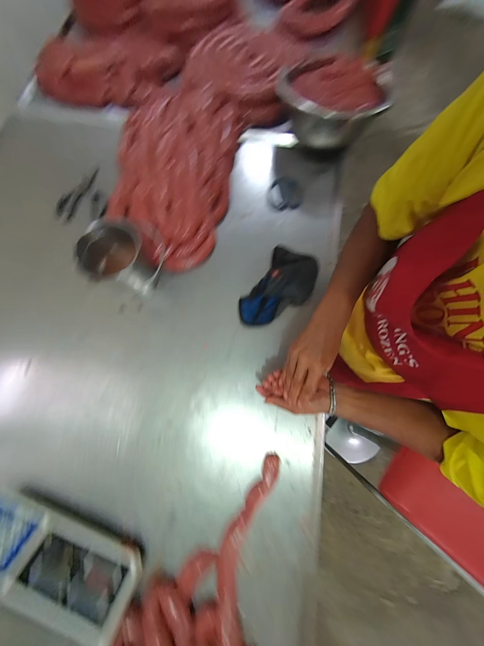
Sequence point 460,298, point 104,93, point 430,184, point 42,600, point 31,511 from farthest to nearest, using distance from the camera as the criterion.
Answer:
point 104,93 > point 31,511 > point 42,600 > point 430,184 > point 460,298

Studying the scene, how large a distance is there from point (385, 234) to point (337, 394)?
26.9 centimetres

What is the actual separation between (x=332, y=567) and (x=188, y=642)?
100.2 cm

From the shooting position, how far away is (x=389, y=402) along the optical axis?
0.35 m

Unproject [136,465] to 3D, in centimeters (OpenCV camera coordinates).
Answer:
(-22.3, 30.0, 44.0)

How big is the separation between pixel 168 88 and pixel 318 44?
1.757ft

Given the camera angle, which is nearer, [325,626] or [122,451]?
[122,451]

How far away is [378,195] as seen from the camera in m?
0.31

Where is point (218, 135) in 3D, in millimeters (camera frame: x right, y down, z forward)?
(-62, -481, 535)

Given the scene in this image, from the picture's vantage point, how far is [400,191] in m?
0.27

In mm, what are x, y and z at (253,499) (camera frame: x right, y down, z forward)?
(24, 358, 421)

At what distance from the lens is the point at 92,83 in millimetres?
637

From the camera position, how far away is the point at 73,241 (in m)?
0.86

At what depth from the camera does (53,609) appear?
32.5 centimetres

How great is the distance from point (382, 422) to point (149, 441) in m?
0.46

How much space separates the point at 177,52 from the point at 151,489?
1.20 metres

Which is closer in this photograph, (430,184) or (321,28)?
(430,184)

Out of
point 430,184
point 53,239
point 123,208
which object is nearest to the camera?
point 430,184

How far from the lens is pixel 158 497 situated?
424 mm

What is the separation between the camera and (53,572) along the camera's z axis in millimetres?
355

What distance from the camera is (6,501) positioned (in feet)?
1.32

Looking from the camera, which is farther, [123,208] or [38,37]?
[38,37]

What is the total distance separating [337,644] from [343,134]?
71.74 inches
